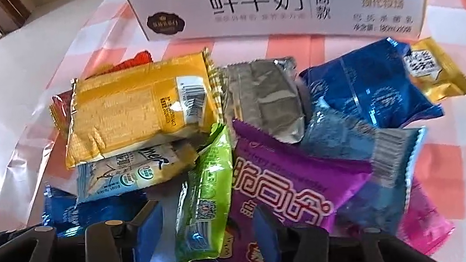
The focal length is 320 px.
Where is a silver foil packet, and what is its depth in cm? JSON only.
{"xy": [263, 98], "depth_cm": 22.6}
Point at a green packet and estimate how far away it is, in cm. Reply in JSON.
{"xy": [205, 195], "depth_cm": 17.7}
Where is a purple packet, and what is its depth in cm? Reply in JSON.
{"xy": [303, 189], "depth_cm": 16.0}
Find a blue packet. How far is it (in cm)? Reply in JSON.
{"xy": [366, 84], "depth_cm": 18.2}
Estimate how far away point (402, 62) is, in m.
0.173
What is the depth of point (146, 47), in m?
0.349
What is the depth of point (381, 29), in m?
0.243
